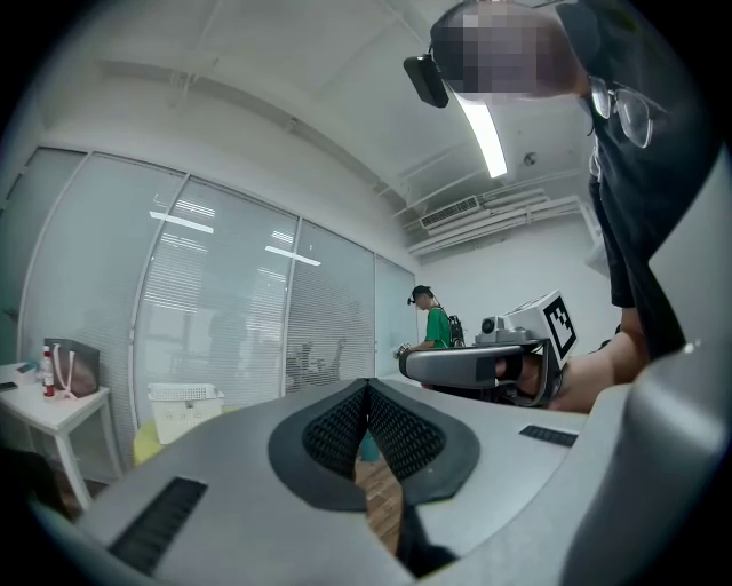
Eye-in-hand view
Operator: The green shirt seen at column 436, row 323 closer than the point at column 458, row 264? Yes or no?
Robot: Yes
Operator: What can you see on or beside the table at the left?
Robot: a bag, a red and white bottle, a white basket
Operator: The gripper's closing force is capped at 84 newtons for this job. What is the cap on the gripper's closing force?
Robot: 84 newtons
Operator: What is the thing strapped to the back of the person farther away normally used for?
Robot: carrying belongings
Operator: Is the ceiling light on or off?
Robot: on
